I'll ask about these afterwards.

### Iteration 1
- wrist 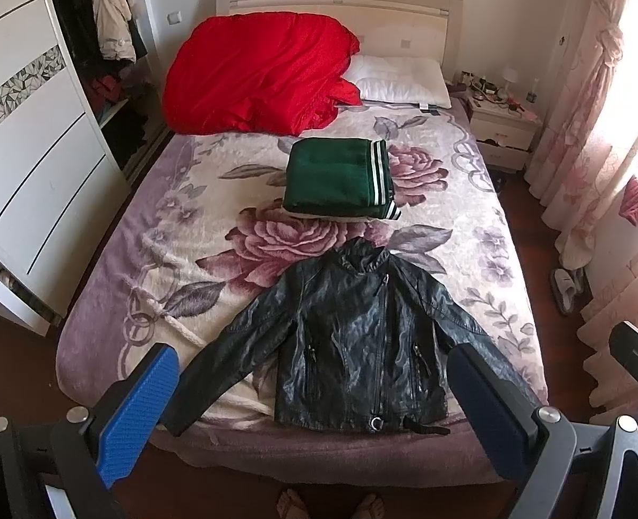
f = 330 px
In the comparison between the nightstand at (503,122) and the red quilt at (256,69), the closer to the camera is the red quilt.

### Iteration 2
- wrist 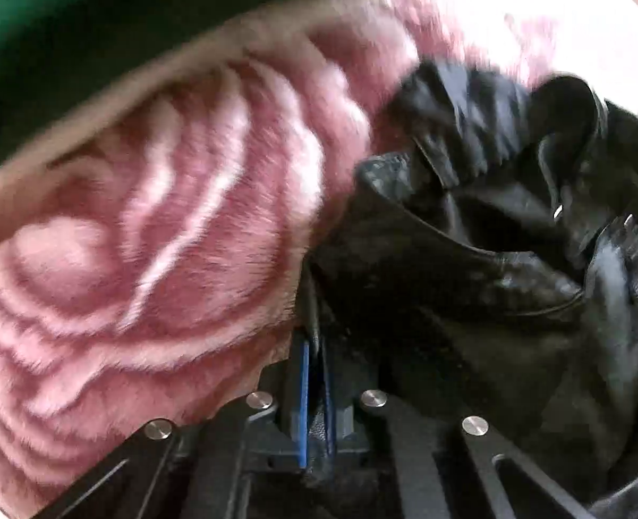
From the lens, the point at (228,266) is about 14.4 cm away.

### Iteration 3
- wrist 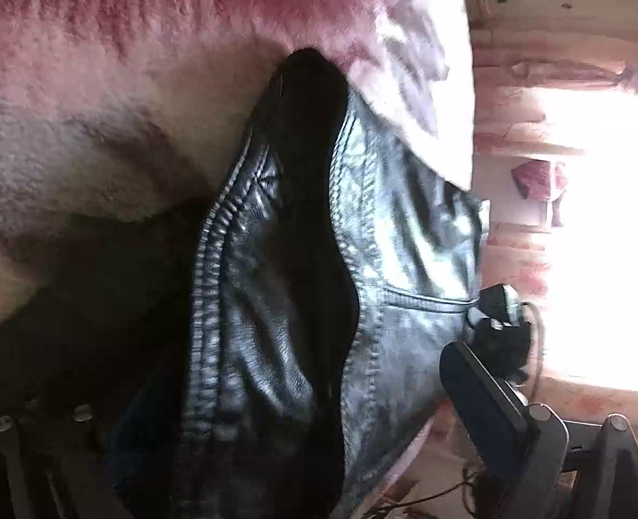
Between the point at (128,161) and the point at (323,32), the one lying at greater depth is the point at (323,32).
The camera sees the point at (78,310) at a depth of 8.5 cm.
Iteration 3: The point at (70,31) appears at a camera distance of 6.5 cm.
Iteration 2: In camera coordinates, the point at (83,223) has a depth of 14.6 cm.
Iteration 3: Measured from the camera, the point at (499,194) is 102.8 cm away.
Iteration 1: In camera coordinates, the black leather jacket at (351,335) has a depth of 86.5 cm.
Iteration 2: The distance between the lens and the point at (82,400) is 13.8 cm.
